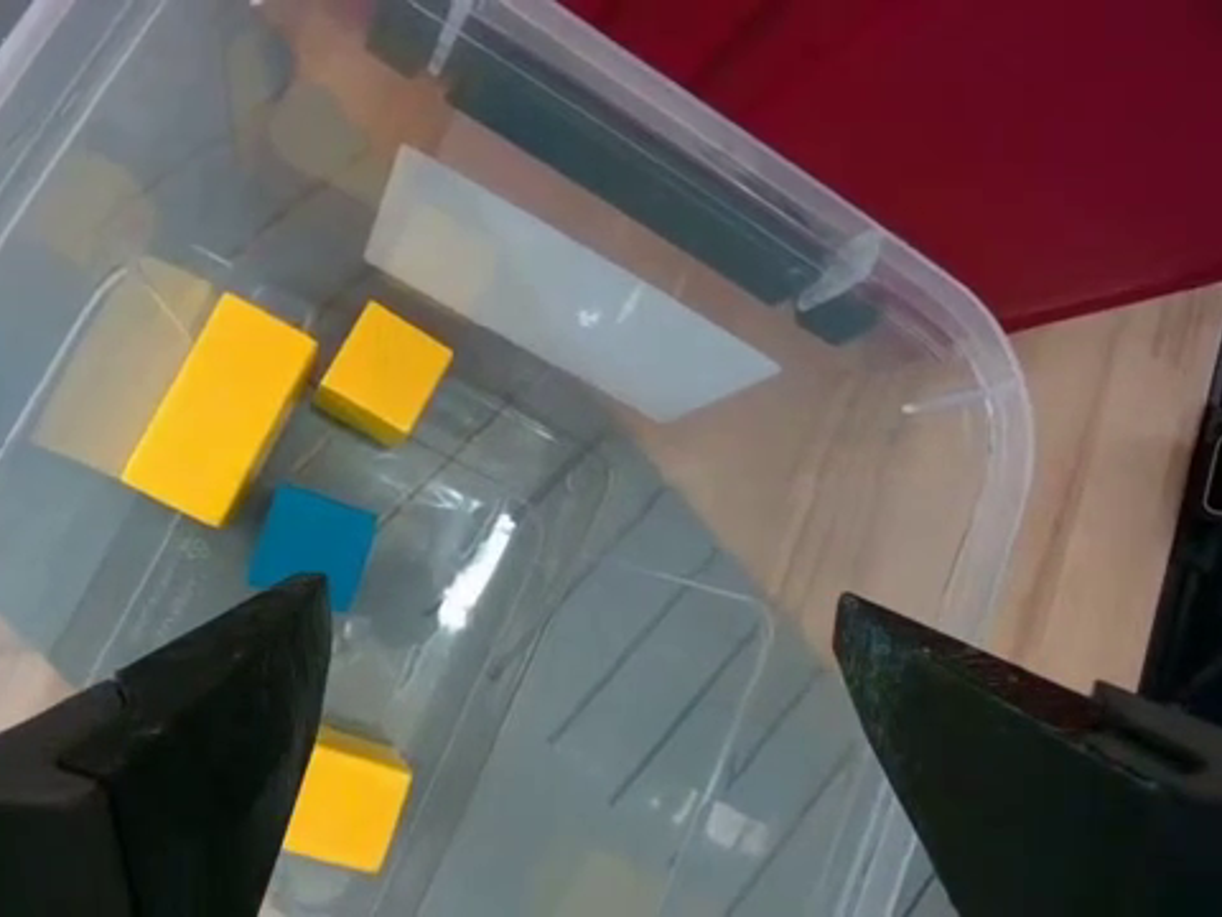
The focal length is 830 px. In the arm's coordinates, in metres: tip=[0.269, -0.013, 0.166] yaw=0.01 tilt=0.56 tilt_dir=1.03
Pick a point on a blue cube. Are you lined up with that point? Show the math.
Blue cube: at (306, 541)
Where the gripper would land: (370, 582)
Error right in the image ≈ -0.023 m
Error up in the image ≈ 0.013 m
Image right, in the arm's axes = (cos(yaw), sin(yaw)) = (cos(0.01), sin(0.01)) = (1.000, 0.010)
Image up, in the arm's axes = (-sin(yaw), cos(yaw)) = (-0.010, 1.000)
Move = error right × image right + error up × image up = -0.023 × (1.000, 0.010) + 0.013 × (-0.010, 1.000) = (-0.023, 0.013) m
New position = tip + move = (0.269, -0.013) + (-0.023, 0.013) = (0.246, 0.000) m
Length of the move = √((-0.023)² + 0.013²) = 0.026 m
Lined up (within 0.02 m)? 0.026 ≥ 0.02, so no
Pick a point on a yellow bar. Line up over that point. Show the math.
Yellow bar: at (222, 406)
Where the gripper would land: (370, 582)
Error right in the image ≈ -0.049 m
Error up in the image ≈ 0.049 m
Image right, in the arm's axes = (cos(yaw), sin(yaw)) = (cos(0.01), sin(0.01)) = (1.000, 0.010)
Image up, in the arm's axes = (-sin(yaw), cos(yaw)) = (-0.010, 1.000)
Move = error right × image right + error up × image up = -0.049 × (1.000, 0.010) + 0.049 × (-0.010, 1.000) = (-0.049, 0.049) m
New position = tip + move = (0.269, -0.013) + (-0.049, 0.049) = (0.220, 0.036) m
Length of the move = √((-0.049)² + 0.049²) = 0.069 m
Already lined up (within 0.02 m)? 0.069 ≥ 0.02, so no
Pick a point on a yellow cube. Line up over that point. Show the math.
Yellow cube: at (380, 375)
Where the gripper would land: (370, 582)
Error right in the image ≈ -0.003 m
Error up in the image ≈ 0.062 m
Image right, in the arm's axes = (cos(yaw), sin(yaw)) = (cos(0.01), sin(0.01)) = (1.000, 0.010)
Image up, in the arm's axes = (-sin(yaw), cos(yaw)) = (-0.010, 1.000)
Move = error right × image right + error up × image up = -0.003 × (1.000, 0.010) + 0.062 × (-0.010, 1.000) = (-0.004, 0.062) m
New position = tip + move = (0.269, -0.013) + (-0.004, 0.062) = (0.265, 0.049) m
Length of the move = √((-0.004)² + 0.062²) = 0.062 m
Already lined up (within 0.02 m)? 0.062 ≥ 0.02, so no
